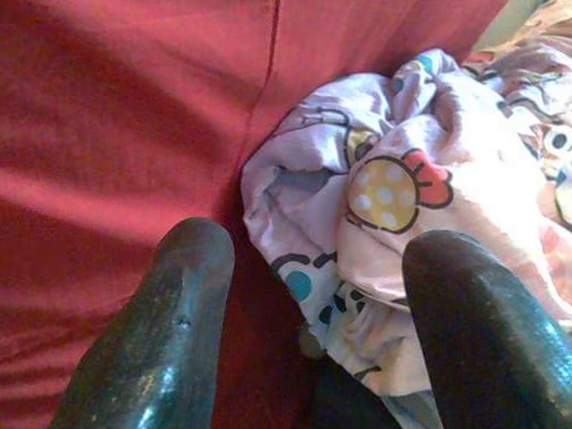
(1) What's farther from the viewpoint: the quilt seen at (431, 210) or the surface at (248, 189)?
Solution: Probably the surface at (248, 189).
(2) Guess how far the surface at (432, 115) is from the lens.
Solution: Roughly 45.8 cm from the viewpoint.
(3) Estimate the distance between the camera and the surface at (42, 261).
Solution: I'd estimate 25.9 cm.
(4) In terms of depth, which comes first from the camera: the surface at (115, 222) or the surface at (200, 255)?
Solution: The surface at (200, 255) is closer.
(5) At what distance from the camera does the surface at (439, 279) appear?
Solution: Looks like 8.6 cm.
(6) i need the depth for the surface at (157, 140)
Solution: I'd estimate 27.7 cm.
